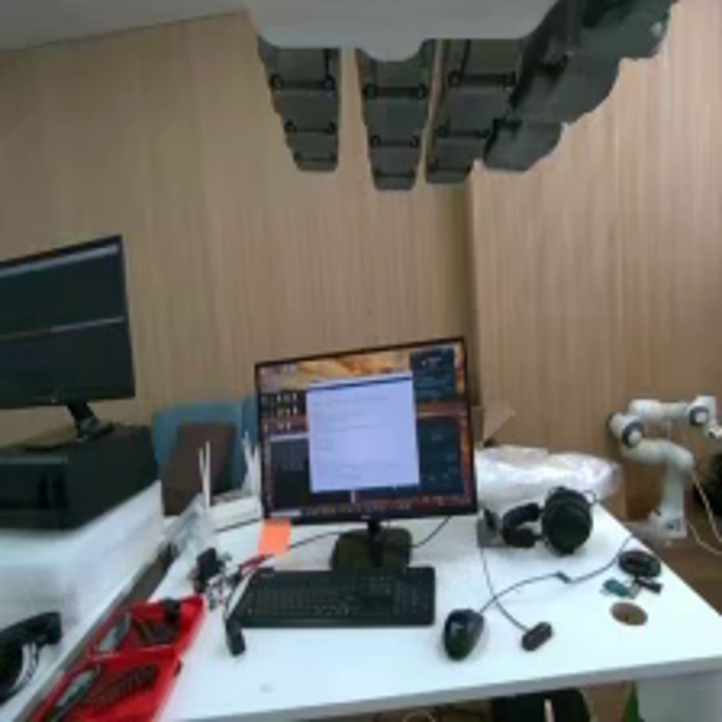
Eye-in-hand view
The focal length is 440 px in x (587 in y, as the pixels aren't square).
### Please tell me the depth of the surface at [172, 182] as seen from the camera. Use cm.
Approx. 268.7 cm

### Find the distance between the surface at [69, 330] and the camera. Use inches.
Approx. 46.4 in

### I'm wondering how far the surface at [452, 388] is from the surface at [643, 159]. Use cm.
Approx. 222.6 cm

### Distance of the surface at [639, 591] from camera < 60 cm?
No

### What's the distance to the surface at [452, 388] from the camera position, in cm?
Approx. 105.4 cm

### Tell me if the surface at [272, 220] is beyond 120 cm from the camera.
Yes

